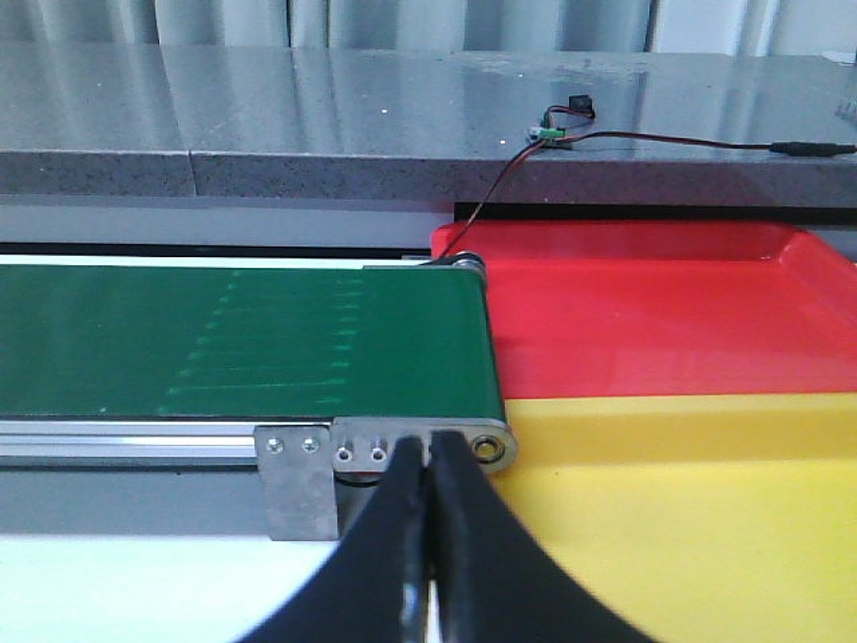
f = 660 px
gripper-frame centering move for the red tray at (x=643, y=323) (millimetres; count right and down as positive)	[159, 117]
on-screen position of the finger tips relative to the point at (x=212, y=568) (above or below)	above
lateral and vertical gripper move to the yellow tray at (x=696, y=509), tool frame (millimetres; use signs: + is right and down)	[132, 141]
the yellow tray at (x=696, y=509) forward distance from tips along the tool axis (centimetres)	17.9
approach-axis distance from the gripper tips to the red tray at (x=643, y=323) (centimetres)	36.6
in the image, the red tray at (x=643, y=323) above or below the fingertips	above
